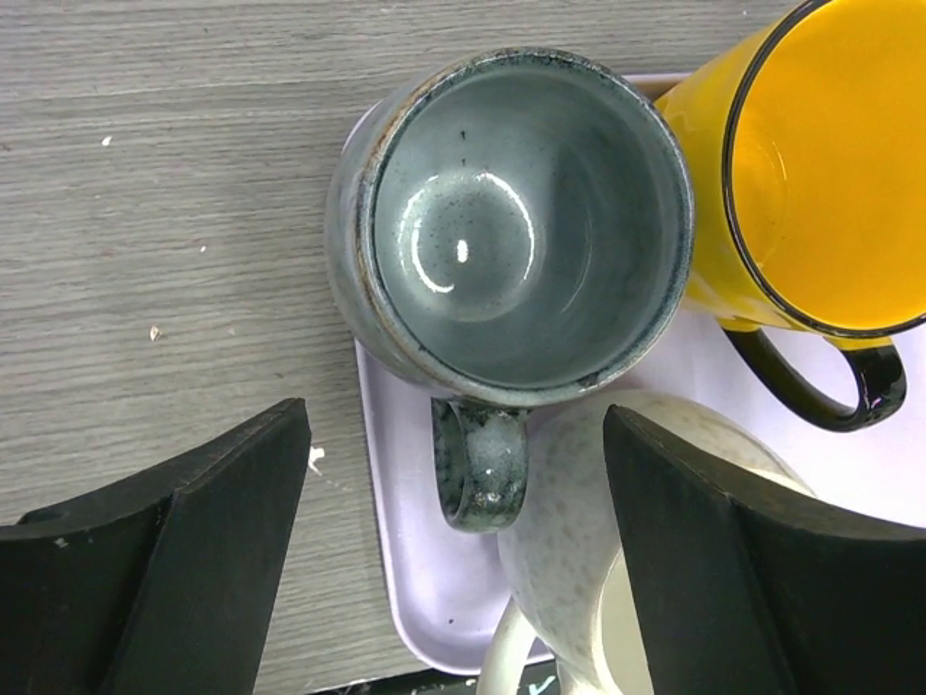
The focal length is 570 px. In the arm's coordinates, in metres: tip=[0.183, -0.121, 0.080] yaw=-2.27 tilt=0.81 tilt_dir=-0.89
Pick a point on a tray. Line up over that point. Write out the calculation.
Tray: at (444, 582)
Going straight down, the gripper lands at: (454, 414)
Error right in the image ≈ 0.011 m
Error up in the image ≈ -0.083 m
Image right, in the arm's axes = (cos(yaw), sin(yaw)) = (cos(-2.27), sin(-2.27)) = (-0.644, -0.765)
Image up, in the arm's axes = (-sin(yaw), cos(yaw)) = (0.765, -0.644)
Move = error right × image right + error up × image up = 0.011 × (-0.644, -0.765) + (-0.083) × (0.765, -0.644) = (-0.071, 0.045) m
New position = tip + move = (0.183, -0.121) + (-0.071, 0.045) = (0.112, -0.076) m
Distance to move = √((-0.071)² + 0.045²) = 0.084 m
Lined up before moving (within 0.02 m)? 0.084 ≥ 0.02, so no
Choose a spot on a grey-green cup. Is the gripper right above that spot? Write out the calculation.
Grey-green cup: at (510, 216)
Going straight down, the gripper lands at: (454, 414)
Error right in the image ≈ 0.030 m
Error up in the image ≈ 0.061 m
Image right, in the arm's axes = (cos(yaw), sin(yaw)) = (cos(-2.27), sin(-2.27)) = (-0.644, -0.765)
Image up, in the arm's axes = (-sin(yaw), cos(yaw)) = (0.765, -0.644)
Move = error right × image right + error up × image up = 0.030 × (-0.644, -0.765) + 0.061 × (0.765, -0.644) = (0.027, -0.062) m
New position = tip + move = (0.183, -0.121) + (0.027, -0.062) = (0.210, -0.183) m
Distance to move = √(0.027² + (-0.062)²) = 0.068 m
Lined up (within 0.02 m)? 0.068 ≥ 0.02, so no
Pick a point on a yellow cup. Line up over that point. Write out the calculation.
Yellow cup: at (799, 129)
Going straight down, the gripper lands at: (454, 414)
Error right in the image ≈ 0.131 m
Error up in the image ≈ 0.093 m
Image right, in the arm's axes = (cos(yaw), sin(yaw)) = (cos(-2.27), sin(-2.27)) = (-0.644, -0.765)
Image up, in the arm's axes = (-sin(yaw), cos(yaw)) = (0.765, -0.644)
Move = error right × image right + error up × image up = 0.131 × (-0.644, -0.765) + 0.093 × (0.765, -0.644) = (-0.013, -0.160) m
New position = tip + move = (0.183, -0.121) + (-0.013, -0.160) = (0.170, -0.281) m
Distance to move = √((-0.013)² + (-0.160)²) = 0.161 m
Lined up before moving (within 0.02 m)? 0.161 ≥ 0.02, so no
